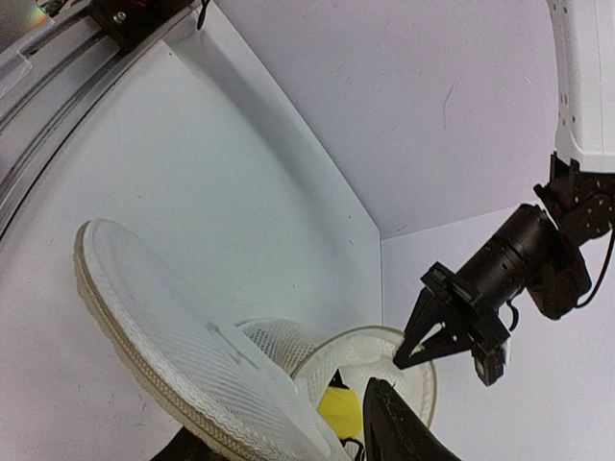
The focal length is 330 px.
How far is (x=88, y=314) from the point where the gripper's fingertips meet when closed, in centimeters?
18.6

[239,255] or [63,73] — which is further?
[239,255]

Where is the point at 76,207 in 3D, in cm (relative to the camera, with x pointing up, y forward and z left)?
(1.8, 20.9, 16.9)

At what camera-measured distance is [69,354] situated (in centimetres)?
17.7

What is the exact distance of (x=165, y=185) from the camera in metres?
0.29

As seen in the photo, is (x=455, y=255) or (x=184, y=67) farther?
(x=455, y=255)

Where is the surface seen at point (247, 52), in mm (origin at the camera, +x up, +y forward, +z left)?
(304, 500, 91)

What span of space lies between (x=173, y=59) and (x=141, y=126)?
4.65 inches

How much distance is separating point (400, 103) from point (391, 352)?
18.83 inches

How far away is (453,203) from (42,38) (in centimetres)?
87.9

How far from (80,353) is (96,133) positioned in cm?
17.7

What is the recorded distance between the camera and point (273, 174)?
0.48 m

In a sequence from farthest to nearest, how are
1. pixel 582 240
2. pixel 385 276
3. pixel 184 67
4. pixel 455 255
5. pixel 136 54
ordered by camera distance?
pixel 385 276 → pixel 455 255 → pixel 184 67 → pixel 136 54 → pixel 582 240

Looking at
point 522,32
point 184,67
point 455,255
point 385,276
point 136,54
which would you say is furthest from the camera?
point 385,276

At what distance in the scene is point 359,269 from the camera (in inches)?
27.21

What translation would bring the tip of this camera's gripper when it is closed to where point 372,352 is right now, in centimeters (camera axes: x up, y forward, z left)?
(-6.5, 20.3, -6.8)

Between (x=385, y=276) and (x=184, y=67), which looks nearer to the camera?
(x=184, y=67)

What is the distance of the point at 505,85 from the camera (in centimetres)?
51.5

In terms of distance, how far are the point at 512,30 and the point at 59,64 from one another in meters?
0.65

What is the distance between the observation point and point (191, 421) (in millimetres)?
60

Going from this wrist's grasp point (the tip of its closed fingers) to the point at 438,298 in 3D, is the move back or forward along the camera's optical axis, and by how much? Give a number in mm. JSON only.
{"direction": "forward", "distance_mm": 181}

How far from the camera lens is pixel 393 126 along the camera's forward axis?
635 mm

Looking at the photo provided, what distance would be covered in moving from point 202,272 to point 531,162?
770 millimetres

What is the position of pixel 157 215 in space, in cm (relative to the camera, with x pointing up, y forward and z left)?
(1.4, 27.8, 13.0)

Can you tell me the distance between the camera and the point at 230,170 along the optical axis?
39.0 cm

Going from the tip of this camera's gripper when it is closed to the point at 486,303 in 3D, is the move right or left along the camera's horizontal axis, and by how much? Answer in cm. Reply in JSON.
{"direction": "right", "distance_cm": 16.5}

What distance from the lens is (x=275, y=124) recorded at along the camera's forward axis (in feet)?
1.70
